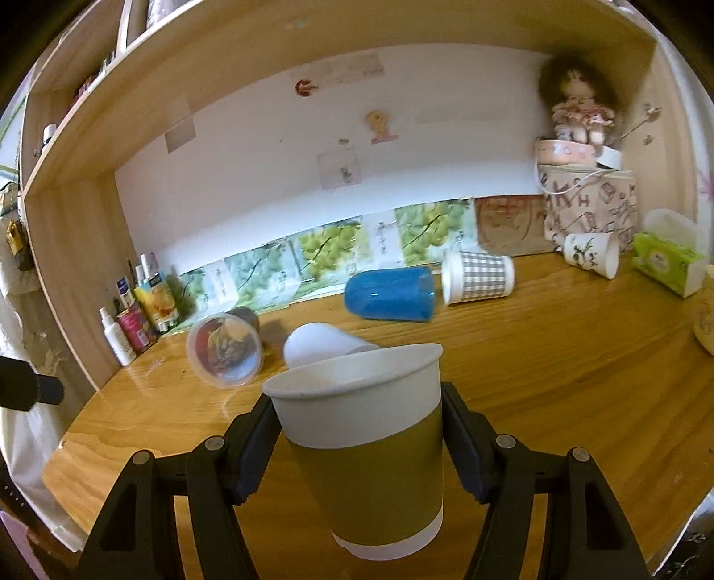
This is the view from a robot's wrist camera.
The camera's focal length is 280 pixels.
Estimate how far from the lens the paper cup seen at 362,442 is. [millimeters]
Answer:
73 millimeters from the camera.
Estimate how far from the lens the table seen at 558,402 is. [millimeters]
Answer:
170 millimeters from the camera.
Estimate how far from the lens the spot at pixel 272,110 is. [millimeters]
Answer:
386 millimeters from the camera.
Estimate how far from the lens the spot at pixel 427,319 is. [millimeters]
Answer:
314 millimeters from the camera.
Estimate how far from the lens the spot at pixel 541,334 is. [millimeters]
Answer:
243 millimeters from the camera.
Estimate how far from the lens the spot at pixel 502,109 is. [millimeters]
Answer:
364 millimeters from the camera.
